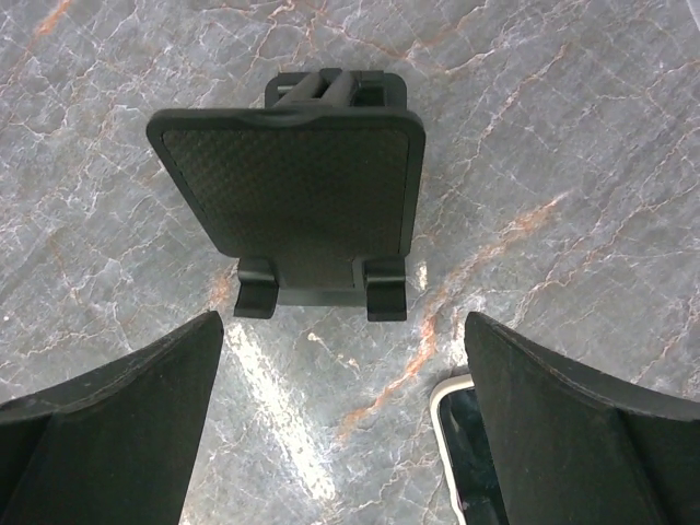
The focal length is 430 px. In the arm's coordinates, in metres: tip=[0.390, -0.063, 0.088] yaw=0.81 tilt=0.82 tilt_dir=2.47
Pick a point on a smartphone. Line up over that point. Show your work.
Smartphone: at (457, 423)
Spot straight below the gripper: (356, 296)
Error right in the picture ≈ 0.051 m
Error up in the picture ≈ -0.065 m
Picture right, in the arm's axes = (cos(yaw), sin(yaw)) = (cos(0.81), sin(0.81)) = (0.689, 0.724)
Picture up, in the arm's axes = (-sin(yaw), cos(yaw)) = (-0.724, 0.689)
Move = error right · picture right + error up · picture up = 0.051 · (0.689, 0.724) + (-0.065) · (-0.724, 0.689) = (0.082, -0.008) m
Goal = tip + move = (0.390, -0.063) + (0.082, -0.008) = (0.472, -0.071) m
Distance to move = √(0.082² + (-0.008)²) = 0.082 m
Lined up before moving (within 0.02 m)? 0.082 ≥ 0.02, so no
